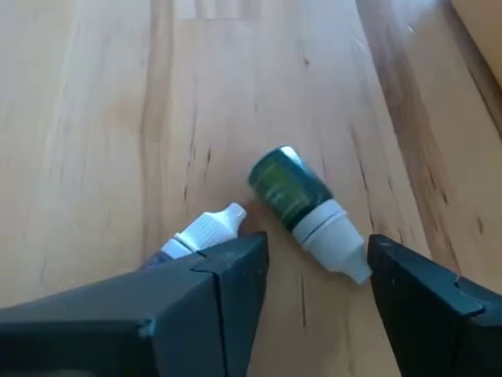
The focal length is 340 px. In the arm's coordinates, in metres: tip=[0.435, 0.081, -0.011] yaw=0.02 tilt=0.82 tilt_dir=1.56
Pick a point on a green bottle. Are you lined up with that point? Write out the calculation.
Green bottle: at (302, 211)
Spot straight below the gripper: (323, 246)
Gap right in the picture: about -0.007 m
Gap up in the picture: about 0.005 m
Picture right, in the arm's axes = (cos(yaw), sin(yaw)) = (cos(0.02), sin(0.02)) = (1.000, 0.020)
Picture up, in the arm's axes = (-sin(yaw), cos(yaw)) = (-0.020, 1.000)
Move = gap right * picture right + gap up * picture up = -0.007 * (1.000, 0.020) + 0.005 * (-0.020, 1.000) = (-0.007, 0.005) m
New position = tip + move = (0.435, 0.081) + (-0.007, 0.005) = (0.428, 0.086) m
Length of the move = sqrt((-0.007)^2 + 0.005^2) = 0.009 m
Lined up (within 0.02 m)? 0.009 < 0.02, so yes
